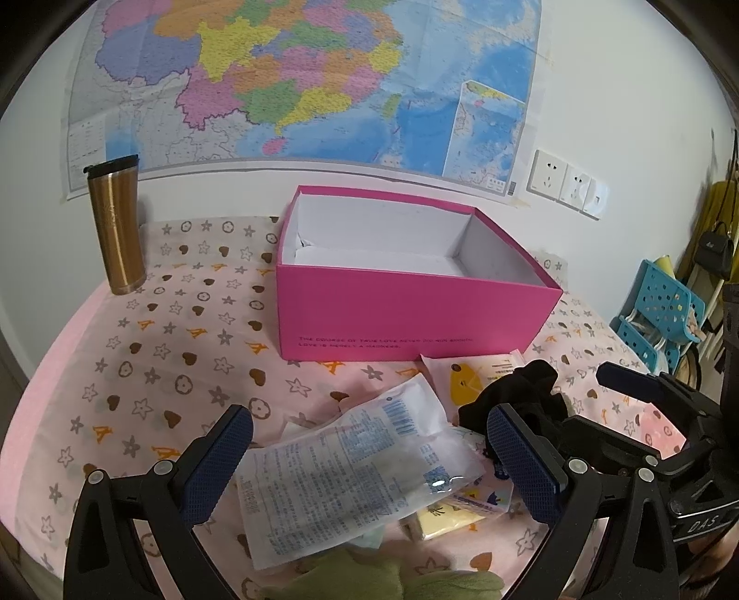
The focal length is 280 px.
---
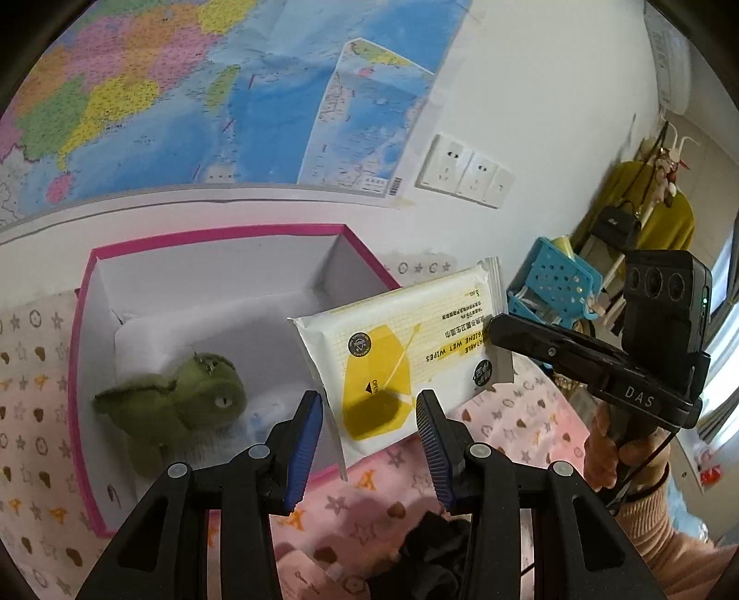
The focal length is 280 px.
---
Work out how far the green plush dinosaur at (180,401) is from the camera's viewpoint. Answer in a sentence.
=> From the lens, the green plush dinosaur at (180,401) is about 16.9 centimetres away.
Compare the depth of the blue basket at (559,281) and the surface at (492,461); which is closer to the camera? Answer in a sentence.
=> Comparing how far the blue basket at (559,281) and the surface at (492,461) are from the camera, the nearer is the surface at (492,461).
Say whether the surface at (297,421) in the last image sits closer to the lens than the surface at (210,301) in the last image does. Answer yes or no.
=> Yes
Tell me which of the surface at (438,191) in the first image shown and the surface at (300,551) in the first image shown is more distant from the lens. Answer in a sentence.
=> Comparing the surface at (300,551) in the first image shown and the surface at (438,191) in the first image shown, the more distant object is the surface at (438,191) in the first image shown.
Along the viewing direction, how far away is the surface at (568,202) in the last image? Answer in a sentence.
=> By my estimate, the surface at (568,202) in the last image is 68.2 centimetres from the camera.
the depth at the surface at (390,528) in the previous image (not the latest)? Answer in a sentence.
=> The camera sees the surface at (390,528) in the previous image (not the latest) at a depth of 15.5 centimetres.
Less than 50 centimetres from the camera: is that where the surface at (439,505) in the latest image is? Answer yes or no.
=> Yes
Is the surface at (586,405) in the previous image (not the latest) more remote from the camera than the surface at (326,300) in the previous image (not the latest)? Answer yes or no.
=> Yes
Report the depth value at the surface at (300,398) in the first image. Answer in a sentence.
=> In camera coordinates, the surface at (300,398) in the first image has a depth of 23.2 centimetres.
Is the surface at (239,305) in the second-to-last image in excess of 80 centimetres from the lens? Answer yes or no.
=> No
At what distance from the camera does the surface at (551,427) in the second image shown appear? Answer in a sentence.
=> The estimated depth of the surface at (551,427) in the second image shown from the camera is 35.9 centimetres.
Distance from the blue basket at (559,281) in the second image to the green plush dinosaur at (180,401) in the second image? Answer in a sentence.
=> The green plush dinosaur at (180,401) in the second image and the blue basket at (559,281) in the second image are 90.6 centimetres apart.
